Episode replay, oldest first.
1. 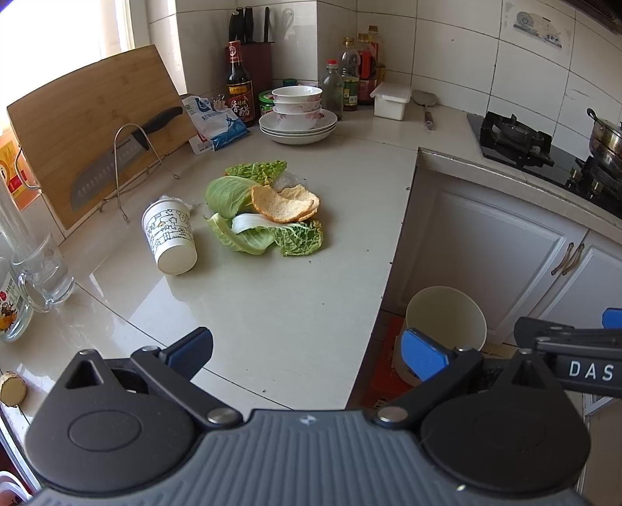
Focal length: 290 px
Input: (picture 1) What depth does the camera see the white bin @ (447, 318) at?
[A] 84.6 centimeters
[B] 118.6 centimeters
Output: A
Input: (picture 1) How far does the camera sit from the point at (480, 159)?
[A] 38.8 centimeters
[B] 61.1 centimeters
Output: B
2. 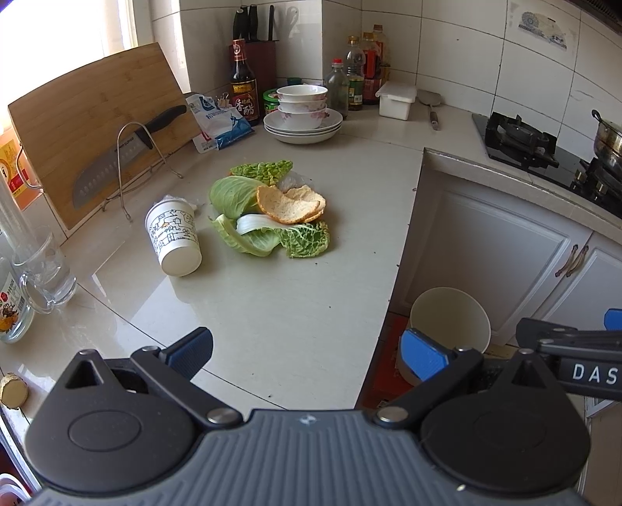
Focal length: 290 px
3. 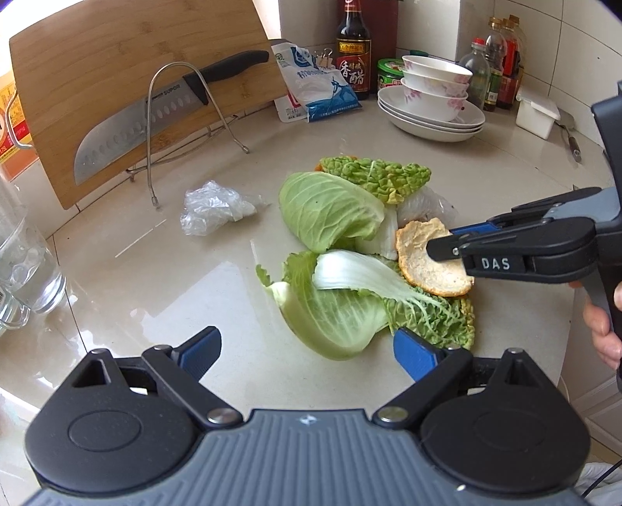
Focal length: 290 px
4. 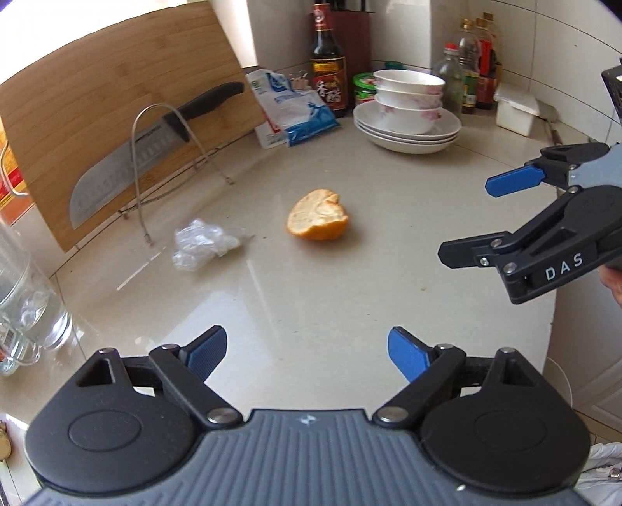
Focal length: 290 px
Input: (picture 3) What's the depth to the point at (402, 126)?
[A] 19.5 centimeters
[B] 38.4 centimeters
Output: B
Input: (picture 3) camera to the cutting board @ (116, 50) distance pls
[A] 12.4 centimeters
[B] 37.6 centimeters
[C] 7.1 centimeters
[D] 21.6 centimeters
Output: D
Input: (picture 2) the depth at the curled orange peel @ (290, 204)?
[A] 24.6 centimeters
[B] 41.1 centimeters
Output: B
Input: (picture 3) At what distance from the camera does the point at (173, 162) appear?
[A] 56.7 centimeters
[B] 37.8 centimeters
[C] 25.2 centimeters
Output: B
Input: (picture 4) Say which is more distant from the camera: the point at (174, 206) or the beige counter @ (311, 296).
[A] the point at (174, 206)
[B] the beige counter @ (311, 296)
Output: A
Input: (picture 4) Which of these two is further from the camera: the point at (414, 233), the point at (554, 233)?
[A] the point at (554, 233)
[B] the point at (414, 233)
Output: B
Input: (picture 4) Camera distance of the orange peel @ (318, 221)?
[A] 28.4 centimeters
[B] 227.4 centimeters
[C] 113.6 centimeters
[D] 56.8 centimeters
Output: A
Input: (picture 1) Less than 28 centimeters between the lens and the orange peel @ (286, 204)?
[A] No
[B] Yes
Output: A
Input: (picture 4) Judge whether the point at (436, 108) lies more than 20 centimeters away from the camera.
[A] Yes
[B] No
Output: A
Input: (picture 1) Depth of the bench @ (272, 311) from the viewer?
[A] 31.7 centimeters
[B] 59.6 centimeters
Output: A
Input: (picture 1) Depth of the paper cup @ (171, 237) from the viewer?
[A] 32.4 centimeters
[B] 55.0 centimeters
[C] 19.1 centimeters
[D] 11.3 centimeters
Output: A
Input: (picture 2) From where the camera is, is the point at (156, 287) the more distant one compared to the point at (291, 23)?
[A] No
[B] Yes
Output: A
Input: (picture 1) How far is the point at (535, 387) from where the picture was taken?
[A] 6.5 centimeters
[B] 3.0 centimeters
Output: A
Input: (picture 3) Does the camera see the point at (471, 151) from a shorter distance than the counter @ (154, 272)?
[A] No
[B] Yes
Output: A
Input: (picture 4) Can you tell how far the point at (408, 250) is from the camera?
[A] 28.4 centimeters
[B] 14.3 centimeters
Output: A
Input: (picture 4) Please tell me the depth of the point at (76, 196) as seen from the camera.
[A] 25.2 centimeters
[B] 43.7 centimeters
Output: A
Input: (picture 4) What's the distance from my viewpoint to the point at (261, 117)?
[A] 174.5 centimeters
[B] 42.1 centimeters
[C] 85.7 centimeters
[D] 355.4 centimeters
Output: B
